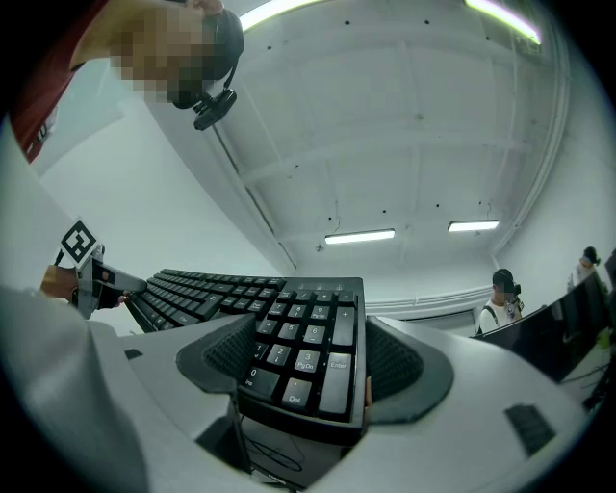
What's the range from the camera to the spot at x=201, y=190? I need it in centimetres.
Depth: 146cm.
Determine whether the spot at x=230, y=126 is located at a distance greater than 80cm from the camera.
Yes.
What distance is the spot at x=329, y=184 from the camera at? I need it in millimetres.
I'd say 2294mm.
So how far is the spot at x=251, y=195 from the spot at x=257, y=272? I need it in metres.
That's roughly 1.44m.
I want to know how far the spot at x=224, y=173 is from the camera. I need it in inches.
79in.
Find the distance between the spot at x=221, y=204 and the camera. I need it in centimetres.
Looks like 192cm.
